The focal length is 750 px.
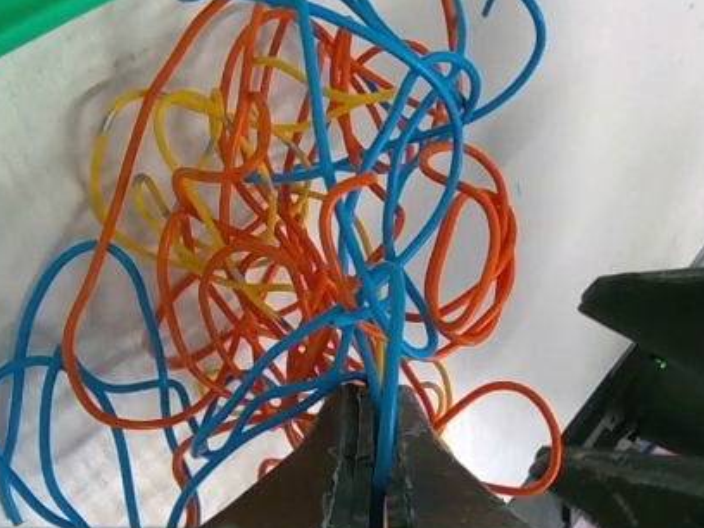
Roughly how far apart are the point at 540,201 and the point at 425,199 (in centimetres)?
8.4

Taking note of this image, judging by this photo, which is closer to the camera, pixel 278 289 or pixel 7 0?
pixel 7 0

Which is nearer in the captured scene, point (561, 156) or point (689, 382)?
point (561, 156)

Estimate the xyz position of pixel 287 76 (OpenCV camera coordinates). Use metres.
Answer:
(-0.015, -0.042, 0.173)

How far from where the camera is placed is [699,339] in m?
0.246

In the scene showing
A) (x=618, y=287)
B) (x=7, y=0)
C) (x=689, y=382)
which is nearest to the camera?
(x=7, y=0)

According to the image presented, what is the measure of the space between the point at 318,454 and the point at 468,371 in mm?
198

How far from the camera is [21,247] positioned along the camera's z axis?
0.455 ft

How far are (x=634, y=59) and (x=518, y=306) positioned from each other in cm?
12.1

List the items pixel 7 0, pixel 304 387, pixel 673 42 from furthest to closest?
pixel 673 42
pixel 304 387
pixel 7 0

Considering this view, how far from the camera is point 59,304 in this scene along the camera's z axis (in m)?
0.148

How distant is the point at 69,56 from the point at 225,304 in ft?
0.195

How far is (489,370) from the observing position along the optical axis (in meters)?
0.305

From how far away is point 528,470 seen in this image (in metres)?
0.376

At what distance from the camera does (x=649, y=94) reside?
34.8 centimetres

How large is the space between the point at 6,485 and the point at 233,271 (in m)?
0.062

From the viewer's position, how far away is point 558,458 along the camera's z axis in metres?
0.198

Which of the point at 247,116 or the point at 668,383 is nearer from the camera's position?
the point at 247,116

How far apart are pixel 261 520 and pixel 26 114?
91mm

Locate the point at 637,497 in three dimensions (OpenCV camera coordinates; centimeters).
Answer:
(7.4, 6.1, 18.6)

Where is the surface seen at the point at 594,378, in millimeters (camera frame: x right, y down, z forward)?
(139, 66, 417)

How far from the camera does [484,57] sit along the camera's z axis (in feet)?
0.775

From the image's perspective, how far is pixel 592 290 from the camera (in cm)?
25.6
